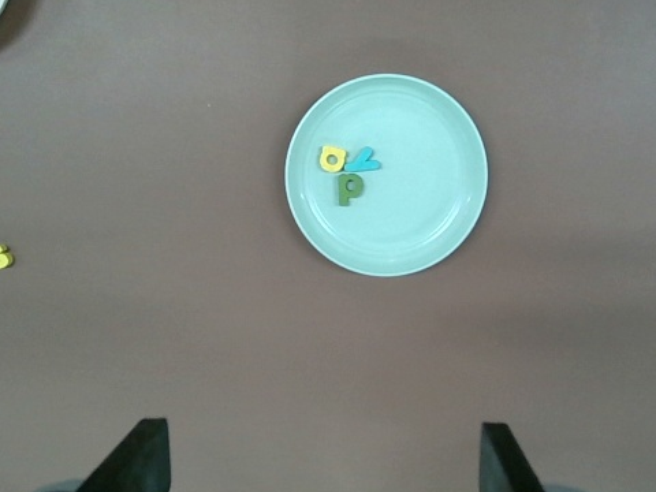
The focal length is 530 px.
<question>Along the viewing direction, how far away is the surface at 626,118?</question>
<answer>506 mm</answer>
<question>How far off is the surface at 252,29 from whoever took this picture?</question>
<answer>517 mm</answer>
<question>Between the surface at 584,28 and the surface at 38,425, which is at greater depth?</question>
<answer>the surface at 38,425</answer>
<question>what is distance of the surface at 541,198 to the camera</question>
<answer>532 mm</answer>
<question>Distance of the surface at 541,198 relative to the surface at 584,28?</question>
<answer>170 mm</answer>
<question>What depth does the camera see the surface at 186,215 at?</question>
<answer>567 mm</answer>
